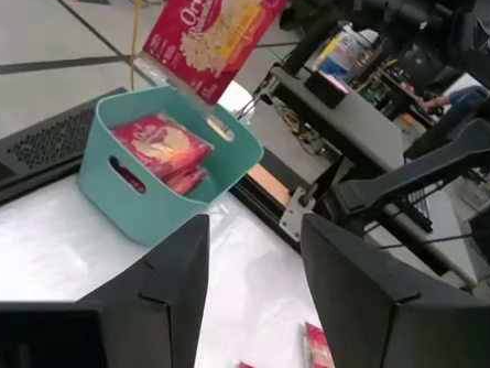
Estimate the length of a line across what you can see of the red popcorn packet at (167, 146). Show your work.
Real size ≈ 10.2 cm
Edges: (138, 120), (189, 166)
Apparent size = √((189 - 138)² + (166 - 120)²) = 69 px
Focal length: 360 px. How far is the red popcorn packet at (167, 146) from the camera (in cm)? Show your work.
Distance = focal length × real size / apparent size = 360 × 10.2 / 69 = 53.2 cm
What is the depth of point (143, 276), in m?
0.07
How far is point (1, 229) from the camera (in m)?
0.38
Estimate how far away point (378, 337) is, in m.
0.06
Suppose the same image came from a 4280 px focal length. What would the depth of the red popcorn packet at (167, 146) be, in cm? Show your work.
Distance = focal length × real size / apparent size = 4280 × 10.2 / 69 = 632.7 cm
